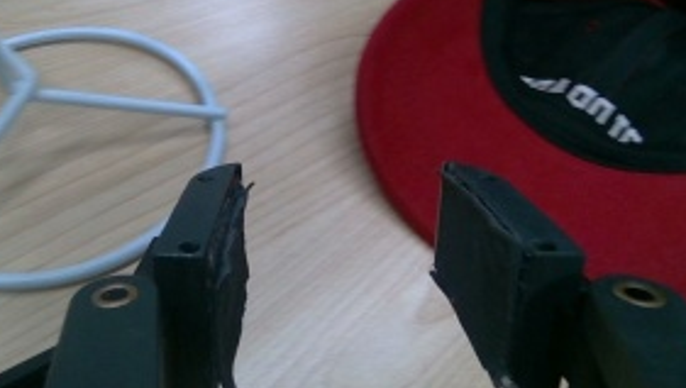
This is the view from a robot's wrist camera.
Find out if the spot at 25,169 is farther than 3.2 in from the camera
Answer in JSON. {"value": true}
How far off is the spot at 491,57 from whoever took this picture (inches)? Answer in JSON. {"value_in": 9.7}
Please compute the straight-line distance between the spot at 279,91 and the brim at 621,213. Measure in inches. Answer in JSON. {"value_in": 5.8}
